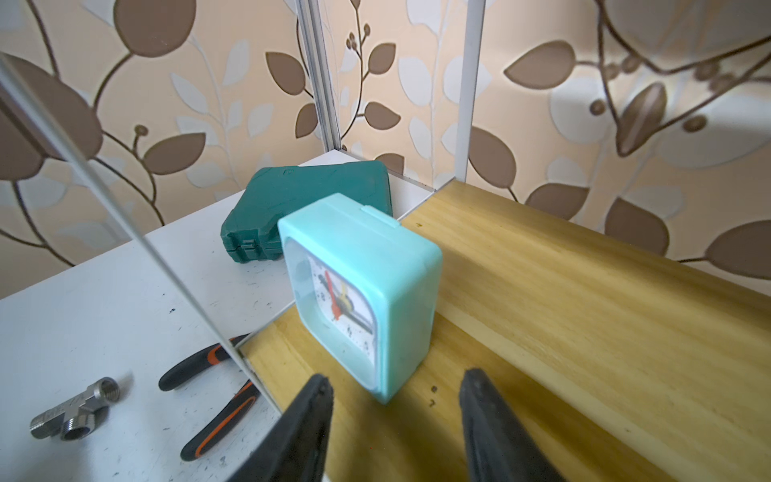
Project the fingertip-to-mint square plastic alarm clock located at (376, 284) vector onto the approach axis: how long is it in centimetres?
0.7 centimetres
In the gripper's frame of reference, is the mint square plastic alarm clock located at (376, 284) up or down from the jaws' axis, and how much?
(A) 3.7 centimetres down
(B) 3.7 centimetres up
B
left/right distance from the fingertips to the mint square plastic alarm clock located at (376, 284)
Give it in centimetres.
0.6 centimetres left
